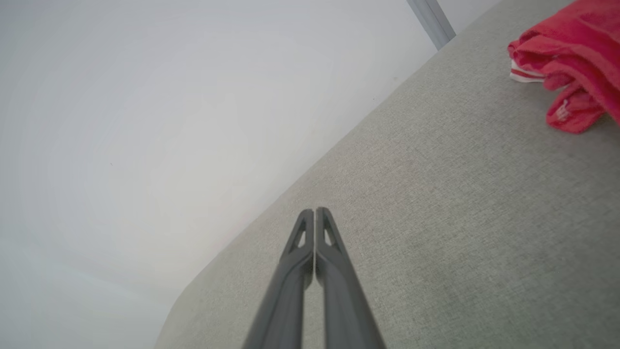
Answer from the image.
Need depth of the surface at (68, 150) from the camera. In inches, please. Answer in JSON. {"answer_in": 18.0}
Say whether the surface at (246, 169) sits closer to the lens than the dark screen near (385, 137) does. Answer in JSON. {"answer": null}
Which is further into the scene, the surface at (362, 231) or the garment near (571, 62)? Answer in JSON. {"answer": "surface at (362, 231)"}
